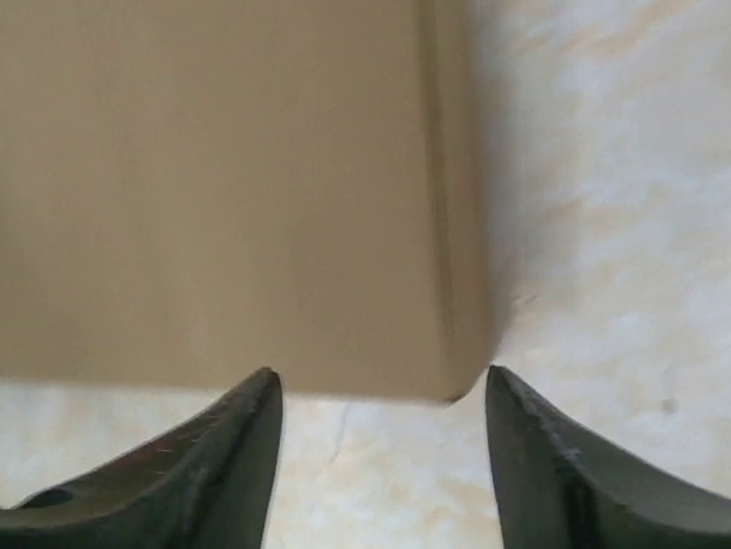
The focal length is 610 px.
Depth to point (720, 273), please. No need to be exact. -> approx. 0.24 metres
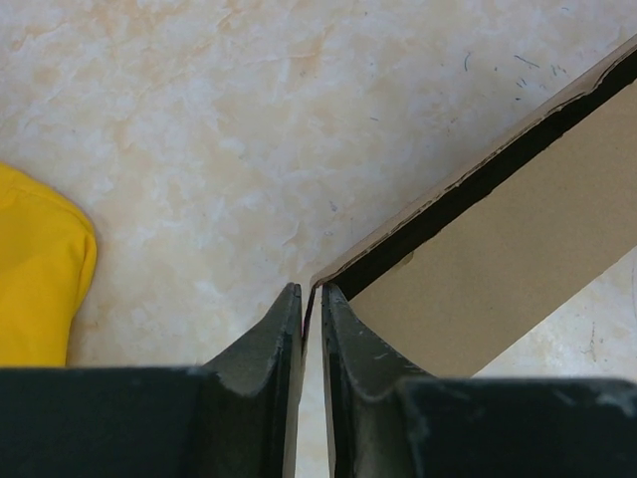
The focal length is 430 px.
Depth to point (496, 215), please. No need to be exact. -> approx. 0.19 metres
